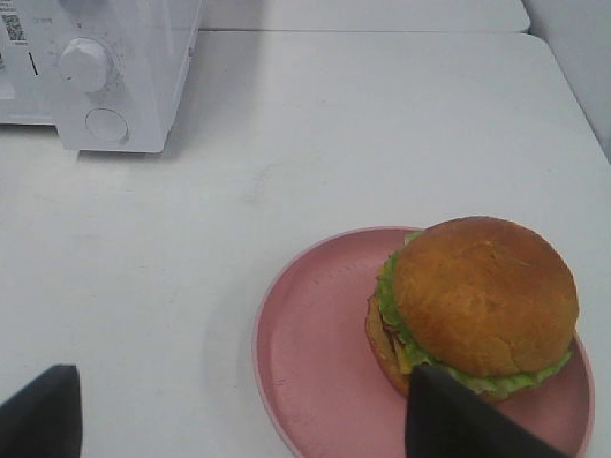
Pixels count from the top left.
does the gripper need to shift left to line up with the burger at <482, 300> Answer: no
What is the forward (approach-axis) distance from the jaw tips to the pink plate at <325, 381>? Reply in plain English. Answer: I'd say 8.9 inches.
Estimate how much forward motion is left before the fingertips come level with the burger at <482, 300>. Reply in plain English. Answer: It's 7.1 inches.
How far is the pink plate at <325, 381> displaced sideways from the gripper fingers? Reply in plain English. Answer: Roughly 2.3 inches right for the pink plate at <325, 381>.
